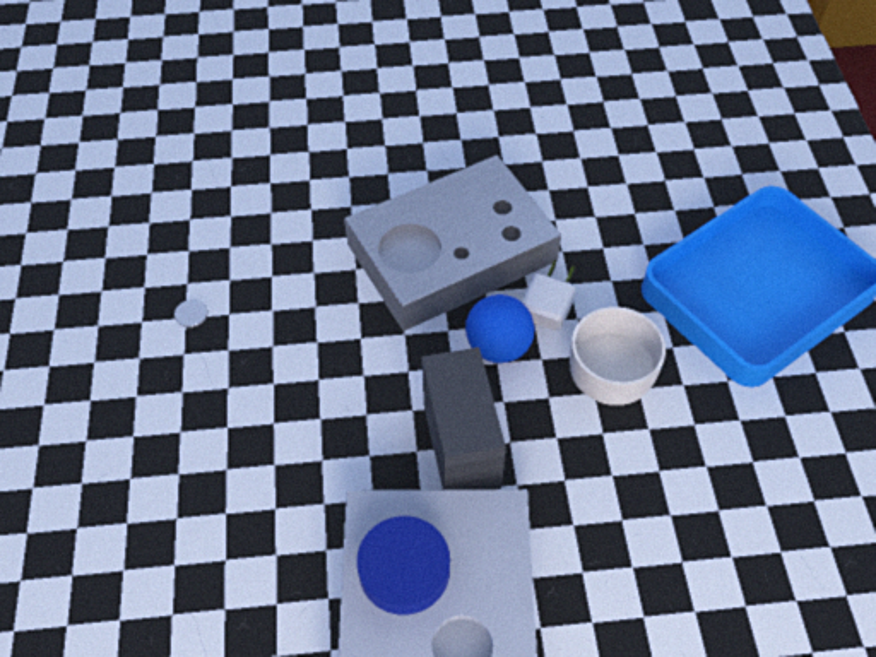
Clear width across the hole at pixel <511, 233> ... 1.3 cm
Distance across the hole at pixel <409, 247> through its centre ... 4.1 cm
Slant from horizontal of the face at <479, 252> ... 0°
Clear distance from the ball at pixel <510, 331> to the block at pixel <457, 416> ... 1.6 cm
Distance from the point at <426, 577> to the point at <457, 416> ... 9.0 cm
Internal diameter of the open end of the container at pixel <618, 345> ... 5.3 cm
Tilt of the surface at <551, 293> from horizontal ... 0°
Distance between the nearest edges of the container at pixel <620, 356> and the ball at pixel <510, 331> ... 2.4 cm
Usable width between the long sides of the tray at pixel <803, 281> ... 9.8 cm
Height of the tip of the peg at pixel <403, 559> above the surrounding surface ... 1.5 cm
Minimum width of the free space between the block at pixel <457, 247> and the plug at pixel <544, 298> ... 0.5 cm
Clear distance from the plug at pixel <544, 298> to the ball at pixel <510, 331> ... 0.6 cm
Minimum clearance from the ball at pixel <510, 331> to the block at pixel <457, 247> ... 1.9 cm
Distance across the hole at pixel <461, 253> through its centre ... 1.0 cm
